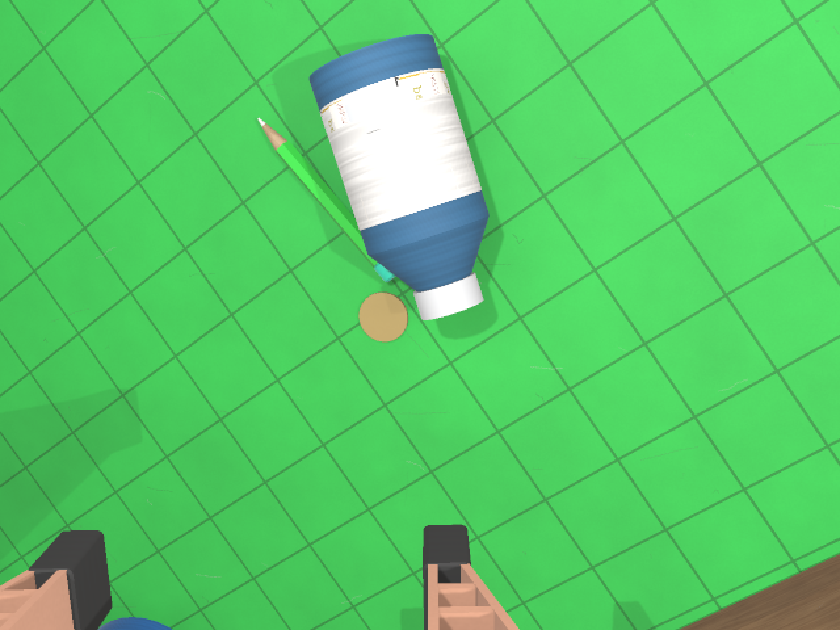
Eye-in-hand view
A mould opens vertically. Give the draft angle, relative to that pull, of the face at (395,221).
80°
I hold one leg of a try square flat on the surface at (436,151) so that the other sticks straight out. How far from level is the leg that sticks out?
47°
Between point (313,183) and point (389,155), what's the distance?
7 centimeters
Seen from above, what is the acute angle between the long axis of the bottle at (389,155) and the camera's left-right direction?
71°
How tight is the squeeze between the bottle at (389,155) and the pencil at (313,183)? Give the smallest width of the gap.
1 centimeter
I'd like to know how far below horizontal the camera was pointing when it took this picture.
73°
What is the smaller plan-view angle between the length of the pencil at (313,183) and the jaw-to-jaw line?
50°
